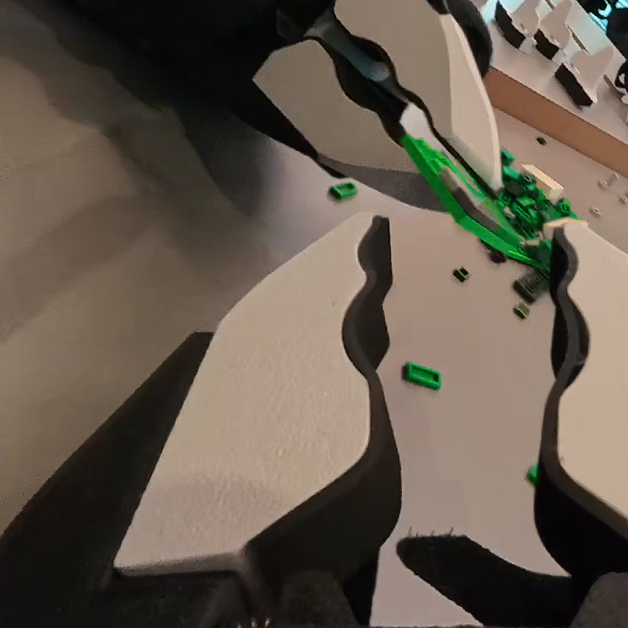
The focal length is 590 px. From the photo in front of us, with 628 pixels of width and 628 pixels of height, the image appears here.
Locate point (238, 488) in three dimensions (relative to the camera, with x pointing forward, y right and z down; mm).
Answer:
(75, -7, 20)

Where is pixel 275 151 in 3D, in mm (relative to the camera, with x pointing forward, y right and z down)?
(307, -15, -82)

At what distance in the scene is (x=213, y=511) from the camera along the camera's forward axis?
0.073 m

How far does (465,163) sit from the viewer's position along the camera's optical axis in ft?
0.569

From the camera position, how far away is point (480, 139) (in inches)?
6.74

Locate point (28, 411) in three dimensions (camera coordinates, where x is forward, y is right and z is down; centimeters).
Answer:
(18.2, -6.9, 2.4)

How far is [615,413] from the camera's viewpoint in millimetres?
72

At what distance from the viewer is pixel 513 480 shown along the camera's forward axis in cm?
22.8

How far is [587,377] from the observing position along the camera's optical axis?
78 millimetres

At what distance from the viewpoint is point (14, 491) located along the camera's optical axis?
16.8 centimetres

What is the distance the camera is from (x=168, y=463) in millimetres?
80

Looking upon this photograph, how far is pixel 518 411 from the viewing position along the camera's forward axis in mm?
254
